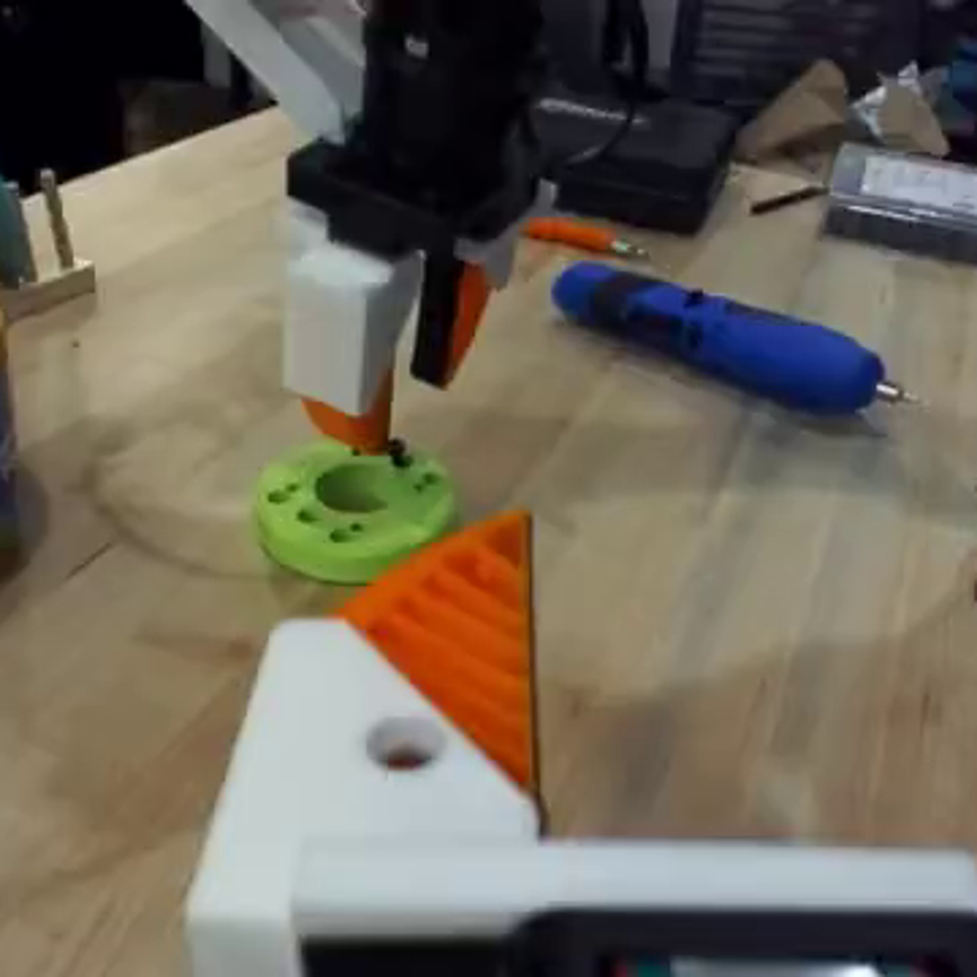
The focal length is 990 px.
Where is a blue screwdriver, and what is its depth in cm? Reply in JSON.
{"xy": [791, 362], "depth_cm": 55.0}
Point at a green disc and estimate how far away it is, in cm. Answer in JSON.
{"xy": [351, 511], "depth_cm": 45.2}
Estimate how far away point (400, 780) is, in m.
0.126
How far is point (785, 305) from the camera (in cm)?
68.6
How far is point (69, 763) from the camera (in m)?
0.331
